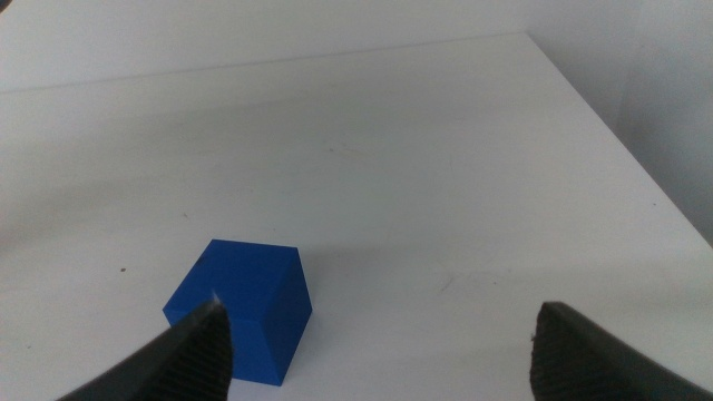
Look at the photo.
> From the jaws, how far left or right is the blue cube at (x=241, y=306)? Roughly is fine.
The side-to-side move that centers the gripper on the blue cube at (x=241, y=306) is 2 inches left.
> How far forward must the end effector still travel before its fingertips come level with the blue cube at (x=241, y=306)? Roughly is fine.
The blue cube at (x=241, y=306) lies ahead of the gripper tips, along the gripper axis, by 4 inches.
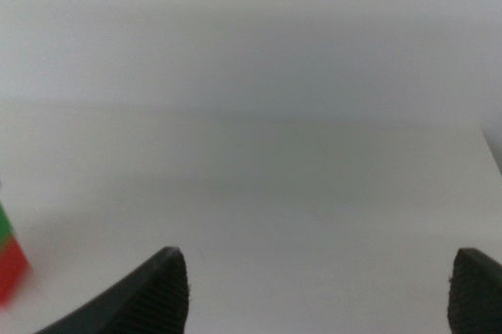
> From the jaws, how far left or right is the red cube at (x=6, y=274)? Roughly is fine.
The side-to-side move that centers the gripper on the red cube at (x=6, y=274) is 10 inches left.
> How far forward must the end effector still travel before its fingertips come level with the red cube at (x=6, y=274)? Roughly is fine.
The red cube at (x=6, y=274) lies ahead of the gripper tips, along the gripper axis, by 9 inches.
